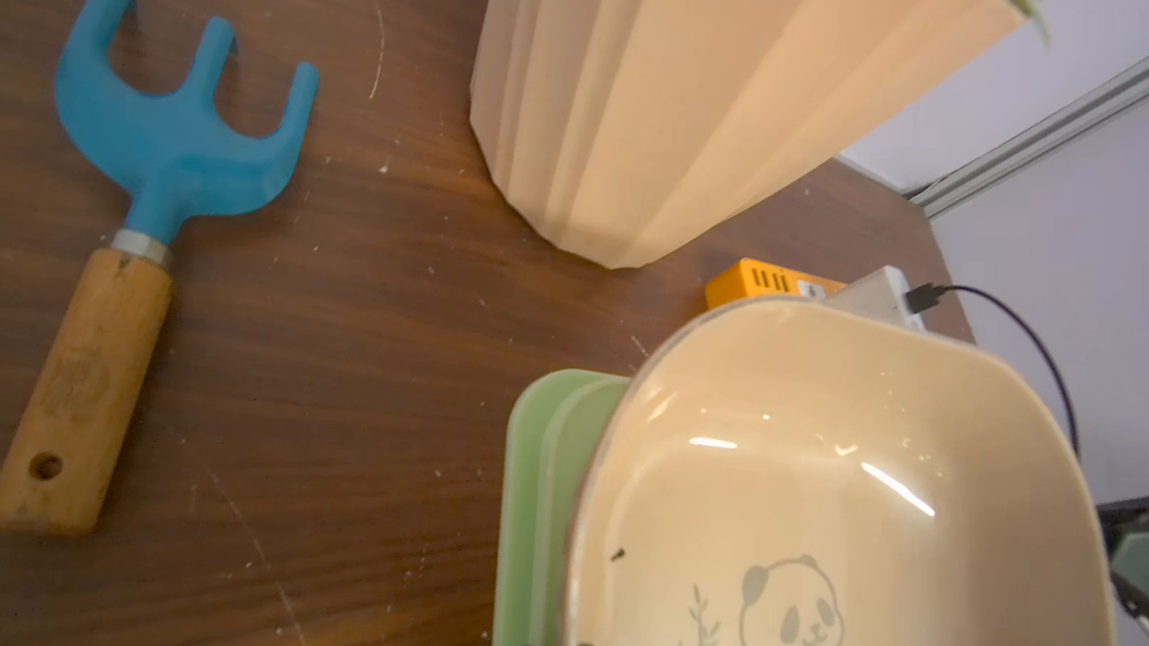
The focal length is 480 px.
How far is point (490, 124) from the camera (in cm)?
25.4
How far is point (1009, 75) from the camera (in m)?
0.492
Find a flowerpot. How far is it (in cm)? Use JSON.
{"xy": [694, 53], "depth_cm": 16.1}
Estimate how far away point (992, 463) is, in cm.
13.1
